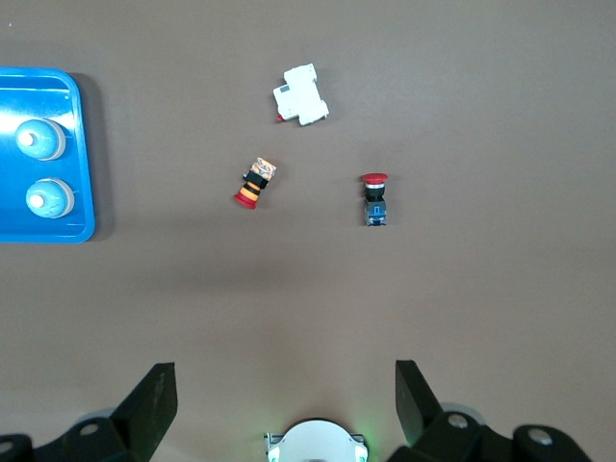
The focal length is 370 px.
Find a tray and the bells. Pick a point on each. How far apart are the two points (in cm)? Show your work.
Tray: pixel (39, 91), depth ≈ 56.9 cm
Bells: pixel (40, 141), depth ≈ 55.1 cm
Offset across the image ≈ 8.2 cm
Depth offset = 56.9 − 55.1 = 1.8 cm
Distance = √(offset across the image² + depth offset²) = √(8.2² + 1.8²) = 8.4 cm
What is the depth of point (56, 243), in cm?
59.9
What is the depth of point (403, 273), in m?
0.629
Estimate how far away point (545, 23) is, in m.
0.535
